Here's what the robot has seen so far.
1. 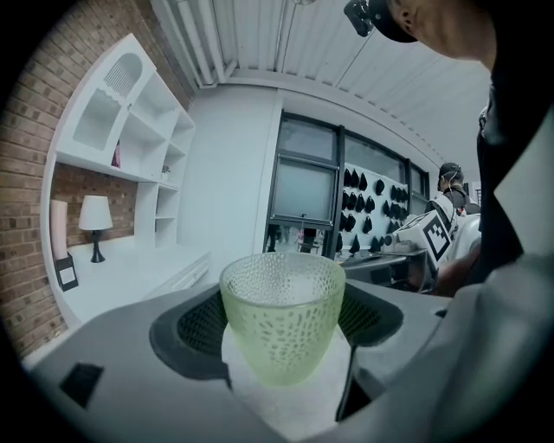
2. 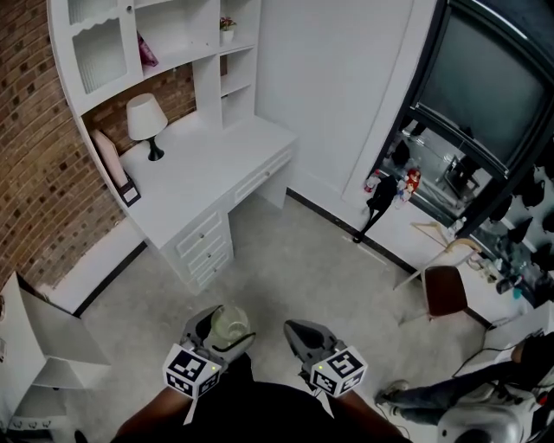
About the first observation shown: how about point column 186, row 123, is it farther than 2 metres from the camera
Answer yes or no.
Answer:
No.
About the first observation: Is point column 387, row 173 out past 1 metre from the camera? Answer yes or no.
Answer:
Yes.
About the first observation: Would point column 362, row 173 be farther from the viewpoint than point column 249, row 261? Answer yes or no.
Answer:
Yes.
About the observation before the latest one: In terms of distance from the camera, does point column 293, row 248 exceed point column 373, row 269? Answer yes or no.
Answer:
Yes.
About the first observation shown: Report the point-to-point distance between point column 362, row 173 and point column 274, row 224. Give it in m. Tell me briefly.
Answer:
The distance separating point column 362, row 173 and point column 274, row 224 is roughly 1.53 metres.
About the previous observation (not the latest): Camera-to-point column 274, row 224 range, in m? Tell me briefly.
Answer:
Measured from the camera, point column 274, row 224 is 1.51 metres away.
